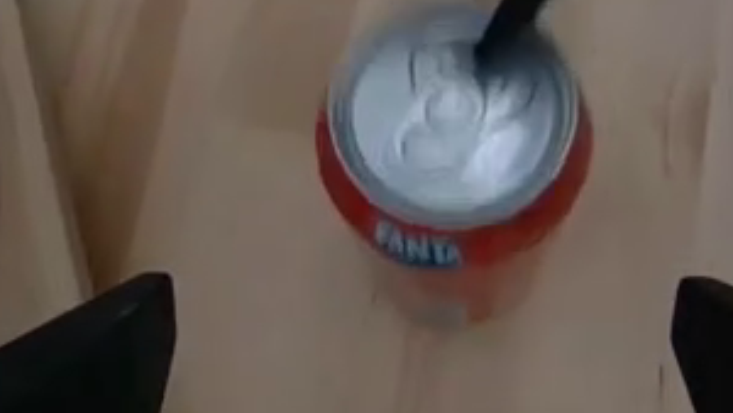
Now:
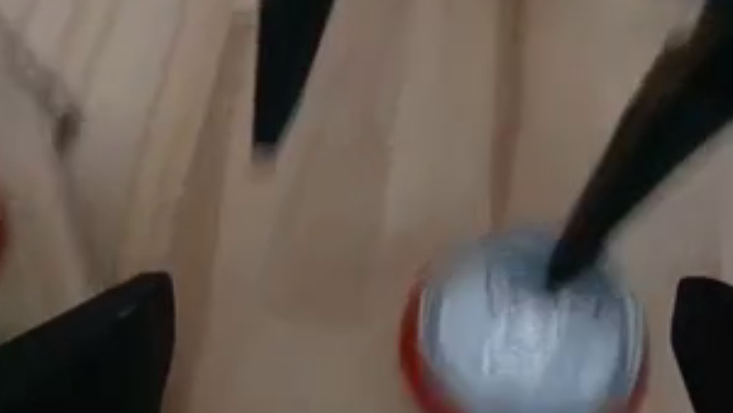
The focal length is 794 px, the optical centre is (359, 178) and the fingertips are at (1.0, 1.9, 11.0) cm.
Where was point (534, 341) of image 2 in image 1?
[458, 126]
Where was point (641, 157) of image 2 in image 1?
out of view
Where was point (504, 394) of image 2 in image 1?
[421, 187]
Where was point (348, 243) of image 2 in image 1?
[315, 48]
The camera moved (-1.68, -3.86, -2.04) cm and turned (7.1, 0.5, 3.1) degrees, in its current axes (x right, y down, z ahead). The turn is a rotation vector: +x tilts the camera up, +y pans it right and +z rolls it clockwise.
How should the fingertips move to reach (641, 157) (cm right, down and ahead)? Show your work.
In image 1: out of view, so can't triangulate
Depth ≈ 19.2 cm
Right of the camera = (x - centre x) × depth / focal length = (641 - 359) × 19.2 / 794 = 6.8 cm
Down from the camera = (y - centre y) × depth / focal length = (157 - 178) × 19.2 / 794 = -0.5 cm
Offset = (right, down, depth) - fingertips = (6.8, -0.5, 19.2) - (1.0, 1.9, 11.0) = (5.8, -2.4, 8.2) cm
Between the fingers? no
